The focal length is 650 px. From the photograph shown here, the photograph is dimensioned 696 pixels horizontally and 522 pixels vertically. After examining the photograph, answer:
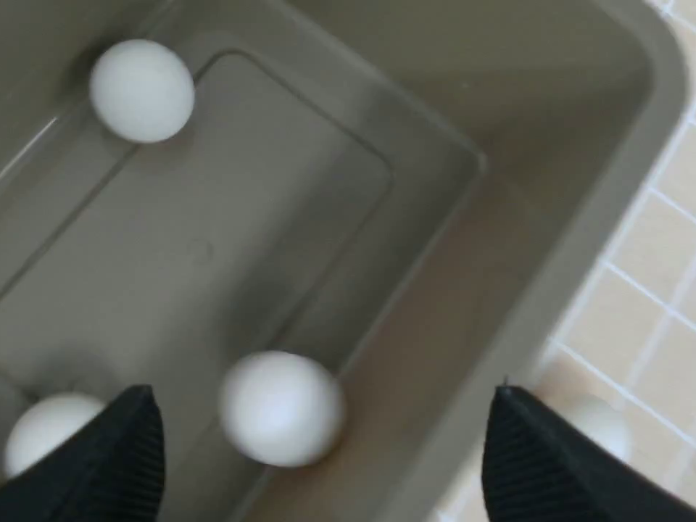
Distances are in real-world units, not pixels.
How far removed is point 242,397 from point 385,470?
0.063 m

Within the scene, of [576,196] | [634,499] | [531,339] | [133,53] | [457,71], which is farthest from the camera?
[457,71]

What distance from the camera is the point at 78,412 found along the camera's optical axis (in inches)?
8.78

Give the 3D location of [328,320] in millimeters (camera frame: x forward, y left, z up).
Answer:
(281, 9, -26)

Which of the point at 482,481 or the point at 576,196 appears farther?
the point at 576,196

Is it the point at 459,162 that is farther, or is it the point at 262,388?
the point at 459,162

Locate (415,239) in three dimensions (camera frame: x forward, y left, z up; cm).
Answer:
(29.8, -3.1, 1.0)

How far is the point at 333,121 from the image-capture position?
0.992 ft

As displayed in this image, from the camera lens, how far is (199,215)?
0.916 feet

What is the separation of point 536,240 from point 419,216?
0.084 metres

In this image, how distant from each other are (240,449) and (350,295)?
0.080 meters

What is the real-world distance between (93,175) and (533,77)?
0.186 m

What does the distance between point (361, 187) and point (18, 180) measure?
146 millimetres

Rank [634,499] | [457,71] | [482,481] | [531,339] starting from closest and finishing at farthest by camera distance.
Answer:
[634,499] → [482,481] → [531,339] → [457,71]

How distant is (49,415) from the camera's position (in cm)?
21.9

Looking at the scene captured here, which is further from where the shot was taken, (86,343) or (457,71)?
(457,71)

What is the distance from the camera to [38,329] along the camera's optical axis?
255 millimetres

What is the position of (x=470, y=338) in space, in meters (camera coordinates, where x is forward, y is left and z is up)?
(0.213, -0.039, -0.025)

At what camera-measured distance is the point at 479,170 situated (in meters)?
0.311

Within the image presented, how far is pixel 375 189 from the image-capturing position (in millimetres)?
299

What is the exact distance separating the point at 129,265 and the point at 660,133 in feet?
0.673

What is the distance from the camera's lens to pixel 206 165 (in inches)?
11.21

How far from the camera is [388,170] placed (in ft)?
0.994
